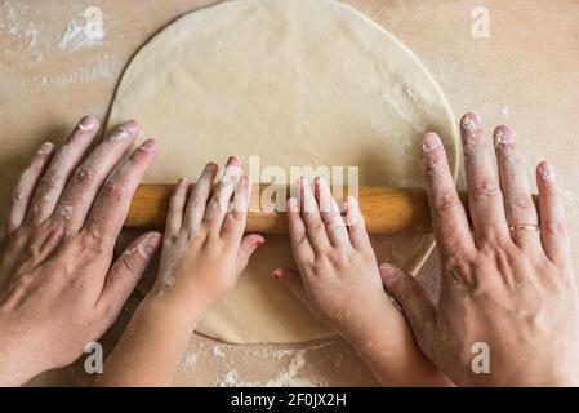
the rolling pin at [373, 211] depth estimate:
642 millimeters
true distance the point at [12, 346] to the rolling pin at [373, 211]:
260 millimeters
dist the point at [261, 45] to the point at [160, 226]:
152 millimeters
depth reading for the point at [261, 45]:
691 millimeters
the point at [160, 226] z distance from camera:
671 millimeters
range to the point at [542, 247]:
633 millimeters
